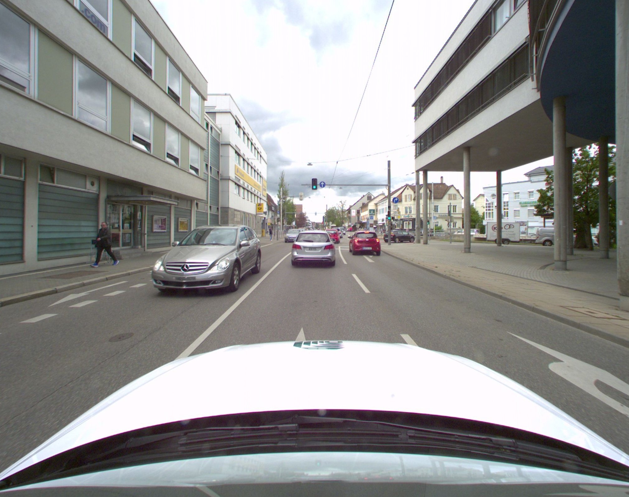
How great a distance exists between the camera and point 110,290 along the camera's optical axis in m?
7.78

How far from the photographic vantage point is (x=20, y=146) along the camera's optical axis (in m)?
8.63

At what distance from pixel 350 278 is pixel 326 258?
7.39 ft

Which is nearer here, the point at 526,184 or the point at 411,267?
the point at 411,267

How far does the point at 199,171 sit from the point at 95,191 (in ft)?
33.6

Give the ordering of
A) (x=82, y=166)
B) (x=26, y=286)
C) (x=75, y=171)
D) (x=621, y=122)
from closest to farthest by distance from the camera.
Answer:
(x=621, y=122), (x=26, y=286), (x=82, y=166), (x=75, y=171)

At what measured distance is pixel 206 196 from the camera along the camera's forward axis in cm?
2381

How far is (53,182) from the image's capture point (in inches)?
430

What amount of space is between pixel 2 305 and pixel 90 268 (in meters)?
5.19

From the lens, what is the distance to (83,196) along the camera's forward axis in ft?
40.9

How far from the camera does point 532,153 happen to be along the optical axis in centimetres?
2122

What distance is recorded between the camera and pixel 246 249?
28.1 feet

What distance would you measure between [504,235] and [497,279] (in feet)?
91.1

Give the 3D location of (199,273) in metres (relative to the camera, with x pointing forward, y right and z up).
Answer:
(7.16, -2.71, -0.57)

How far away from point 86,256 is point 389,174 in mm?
23263

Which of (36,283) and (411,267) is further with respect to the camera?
(411,267)

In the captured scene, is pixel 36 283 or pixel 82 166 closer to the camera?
pixel 36 283

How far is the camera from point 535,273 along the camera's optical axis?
1165 cm

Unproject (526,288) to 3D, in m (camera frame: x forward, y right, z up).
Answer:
(8.09, 5.63, -1.04)

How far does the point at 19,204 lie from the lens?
973cm

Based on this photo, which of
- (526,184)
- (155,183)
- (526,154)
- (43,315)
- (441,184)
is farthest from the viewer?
(441,184)

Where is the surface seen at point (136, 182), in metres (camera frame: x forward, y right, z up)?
(14.61, -8.76, 3.24)

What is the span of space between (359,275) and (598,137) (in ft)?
60.8
